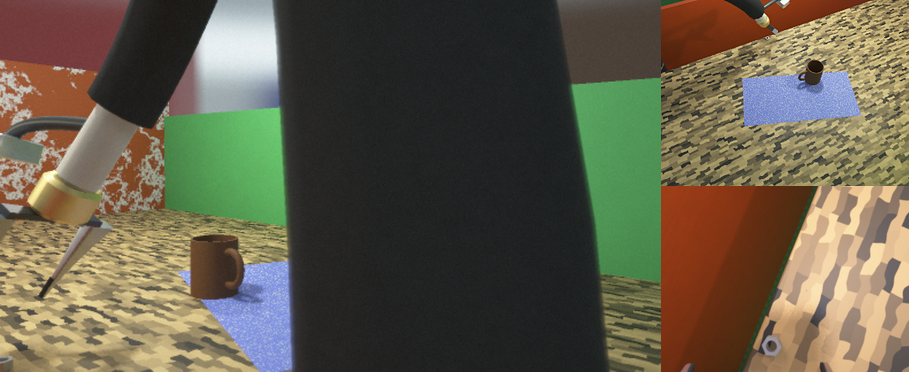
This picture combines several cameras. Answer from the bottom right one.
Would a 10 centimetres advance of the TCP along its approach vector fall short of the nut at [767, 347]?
No
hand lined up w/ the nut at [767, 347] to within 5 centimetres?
Yes
